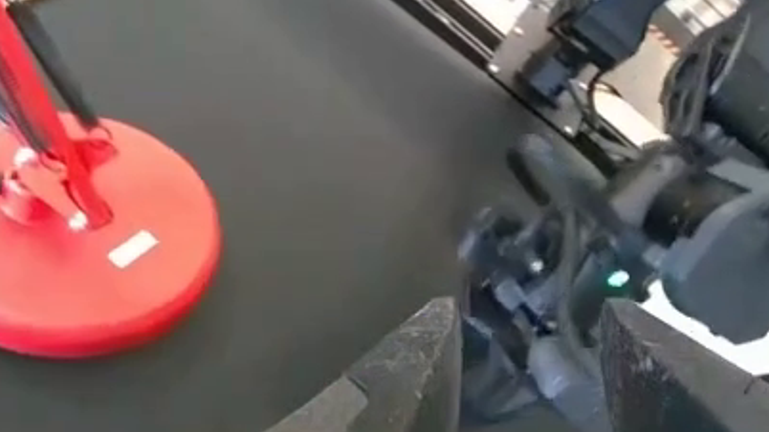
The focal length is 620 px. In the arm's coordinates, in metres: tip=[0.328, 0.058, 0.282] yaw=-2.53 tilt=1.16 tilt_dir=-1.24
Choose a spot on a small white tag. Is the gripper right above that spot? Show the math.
Small white tag: at (142, 239)
Spot straight below the gripper: below the image
Error right in the image ≈ -0.078 m
Error up in the image ≈ 0.167 m
Image right, in the arm's axes = (cos(yaw), sin(yaw)) = (cos(-2.53), sin(-2.53)) = (-0.819, -0.574)
Image up, in the arm's axes = (-sin(yaw), cos(yaw)) = (0.574, -0.819)
Move = error right * image right + error up * image up = -0.078 * (-0.819, -0.574) + 0.167 * (0.574, -0.819) = (0.160, -0.092) m
New position = tip + move = (0.328, 0.058) + (0.160, -0.092) = (0.488, -0.034) m
Length of the move = sqrt(0.160^2 + (-0.092)^2) = 0.185 m
Lined up (within 0.02 m)? 0.185 >= 0.02, so no
